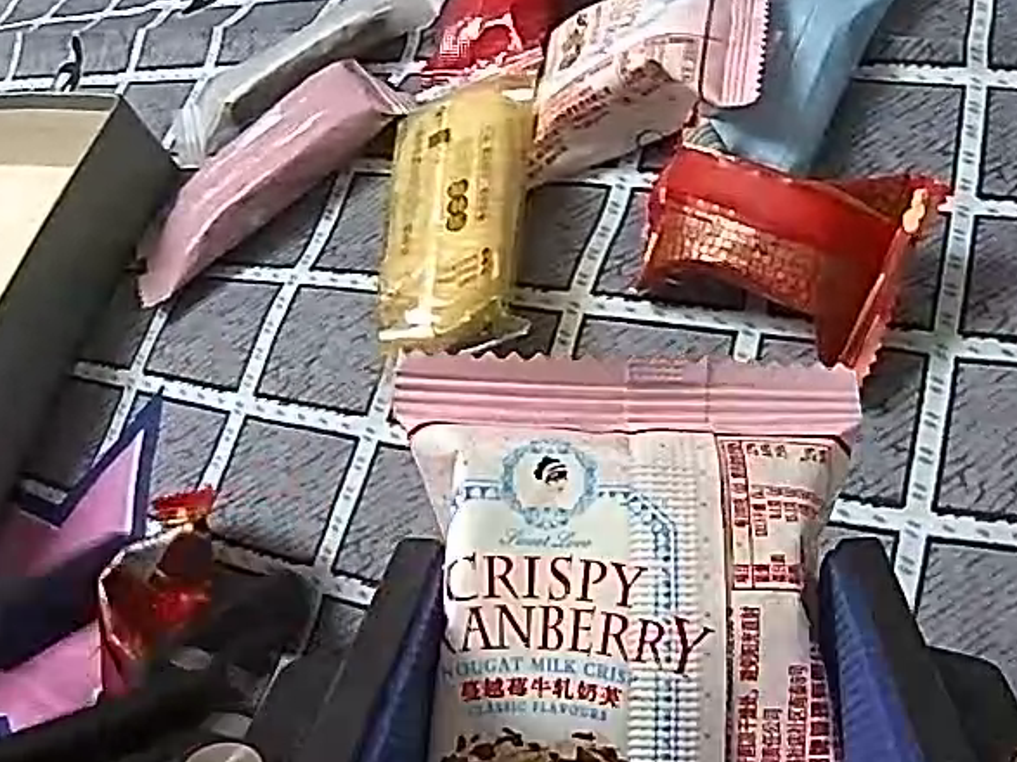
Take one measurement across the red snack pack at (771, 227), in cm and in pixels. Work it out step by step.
True size ≈ 5.6 cm
Endpoints: (657, 181), (901, 280)
Apparent size = sqrt((901 - 657)^2 + (280 - 181)^2) = 263 px
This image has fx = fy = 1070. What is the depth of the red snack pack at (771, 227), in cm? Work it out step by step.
Depth = focal length * true size / apparent size = 1070 * 5.6 / 263 = 22.8 cm
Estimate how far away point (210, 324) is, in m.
0.278
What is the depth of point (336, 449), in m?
0.246
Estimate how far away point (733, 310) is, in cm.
23.6
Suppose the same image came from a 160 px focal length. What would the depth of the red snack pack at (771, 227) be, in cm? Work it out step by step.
Depth = focal length * true size / apparent size = 160 * 5.6 / 263 = 3.4 cm
